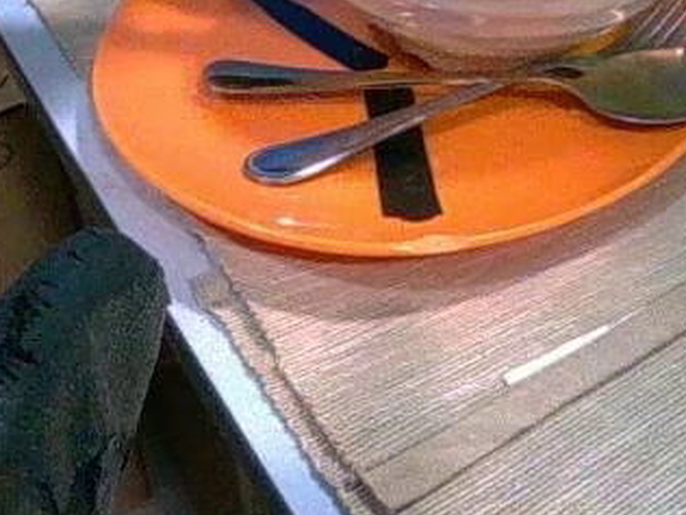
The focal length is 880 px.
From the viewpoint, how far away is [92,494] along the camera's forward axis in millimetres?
83

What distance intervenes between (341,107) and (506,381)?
11.9 cm

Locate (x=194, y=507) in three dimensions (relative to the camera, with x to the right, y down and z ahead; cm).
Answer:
(-15.0, 25.1, 92.5)

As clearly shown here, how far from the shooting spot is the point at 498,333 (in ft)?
0.758

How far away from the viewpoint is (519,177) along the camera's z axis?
0.260m

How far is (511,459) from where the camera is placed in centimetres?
20.4

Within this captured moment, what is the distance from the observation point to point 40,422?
0.071 m

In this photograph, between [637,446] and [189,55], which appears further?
[189,55]

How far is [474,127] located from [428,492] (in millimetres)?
128

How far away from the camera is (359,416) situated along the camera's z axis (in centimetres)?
21.3

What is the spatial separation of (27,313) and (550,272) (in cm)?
19.1

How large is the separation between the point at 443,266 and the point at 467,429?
54mm

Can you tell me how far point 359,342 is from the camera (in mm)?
230

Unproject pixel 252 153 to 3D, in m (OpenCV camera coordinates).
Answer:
(-0.028, -0.032, 0.275)

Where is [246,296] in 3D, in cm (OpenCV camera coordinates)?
(-2.6, 1.0, 24.1)

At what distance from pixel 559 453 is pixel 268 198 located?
0.108 meters

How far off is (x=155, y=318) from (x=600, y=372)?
0.150 m

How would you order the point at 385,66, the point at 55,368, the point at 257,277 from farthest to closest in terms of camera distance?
1. the point at 385,66
2. the point at 257,277
3. the point at 55,368

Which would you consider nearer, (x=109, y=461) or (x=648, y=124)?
(x=109, y=461)

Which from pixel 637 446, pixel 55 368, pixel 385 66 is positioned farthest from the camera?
pixel 385 66

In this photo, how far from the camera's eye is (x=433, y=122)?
28.6cm

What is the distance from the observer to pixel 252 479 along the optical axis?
215mm

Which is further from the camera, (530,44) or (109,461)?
(530,44)
